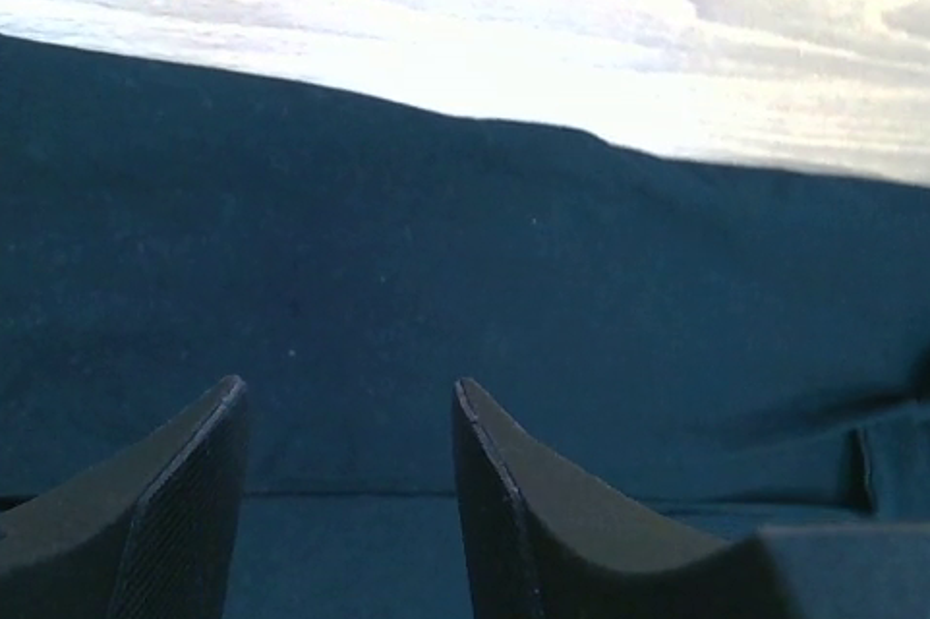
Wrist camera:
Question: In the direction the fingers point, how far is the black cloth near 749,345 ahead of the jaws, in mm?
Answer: Depth-wise, along the approach, the black cloth near 749,345 lies in front of the fingers by 113 millimetres.

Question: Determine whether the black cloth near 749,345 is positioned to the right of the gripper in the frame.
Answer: Yes.

